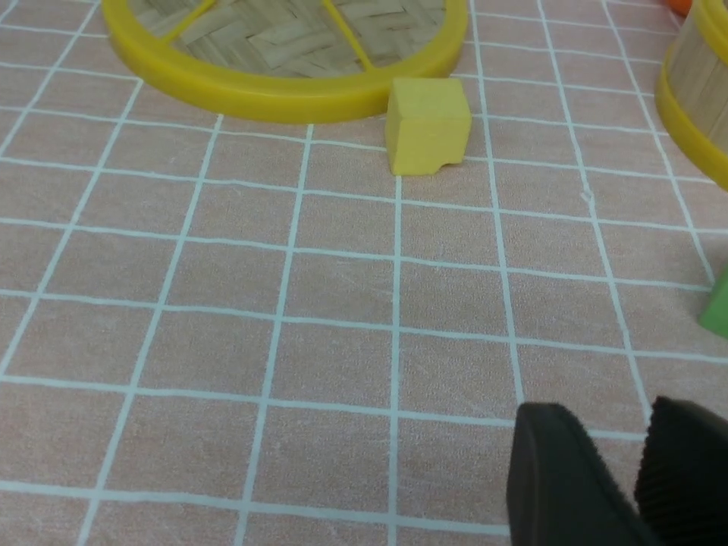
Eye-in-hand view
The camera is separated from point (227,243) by 30.9 centimeters.
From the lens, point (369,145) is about 36.9 centimeters away.
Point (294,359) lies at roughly 26.9 centimeters from the camera.
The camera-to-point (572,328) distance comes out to 29.6 centimeters.
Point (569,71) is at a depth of 44.2 centimeters.
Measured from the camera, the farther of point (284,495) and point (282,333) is point (282,333).
